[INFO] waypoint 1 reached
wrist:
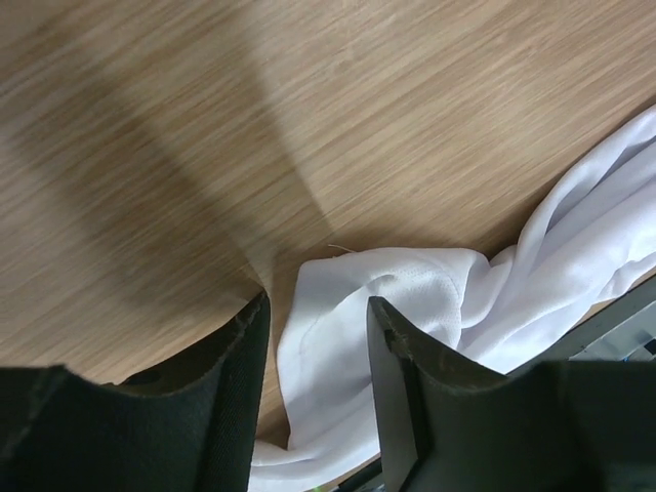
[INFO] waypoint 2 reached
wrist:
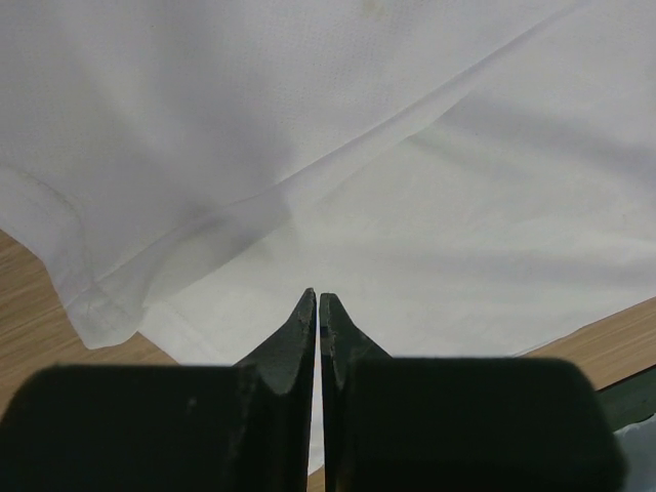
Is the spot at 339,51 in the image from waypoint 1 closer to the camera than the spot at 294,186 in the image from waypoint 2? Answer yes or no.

yes

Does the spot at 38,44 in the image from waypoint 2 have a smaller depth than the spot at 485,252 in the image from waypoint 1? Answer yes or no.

yes

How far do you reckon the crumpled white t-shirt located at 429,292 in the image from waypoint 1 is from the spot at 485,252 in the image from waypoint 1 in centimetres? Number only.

7.2

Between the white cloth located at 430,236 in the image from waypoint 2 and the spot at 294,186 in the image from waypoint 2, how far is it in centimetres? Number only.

7.6

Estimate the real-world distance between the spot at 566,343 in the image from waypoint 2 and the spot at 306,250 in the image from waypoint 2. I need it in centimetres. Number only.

23.6

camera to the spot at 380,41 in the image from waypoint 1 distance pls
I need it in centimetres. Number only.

10.0

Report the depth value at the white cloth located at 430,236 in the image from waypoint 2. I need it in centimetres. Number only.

20.0

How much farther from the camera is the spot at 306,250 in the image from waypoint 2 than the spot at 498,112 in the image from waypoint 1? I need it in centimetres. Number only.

4.7

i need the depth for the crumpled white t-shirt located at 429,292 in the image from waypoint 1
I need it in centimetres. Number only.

15.3

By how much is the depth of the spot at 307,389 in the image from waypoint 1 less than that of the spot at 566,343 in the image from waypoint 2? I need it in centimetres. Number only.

8.7

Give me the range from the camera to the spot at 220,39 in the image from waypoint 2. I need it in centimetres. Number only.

12.4

